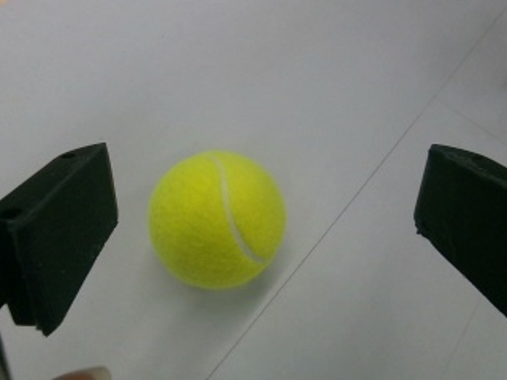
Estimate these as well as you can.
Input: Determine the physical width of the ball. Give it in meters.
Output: 0.062 m
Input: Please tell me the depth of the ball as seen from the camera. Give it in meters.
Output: 0.142 m
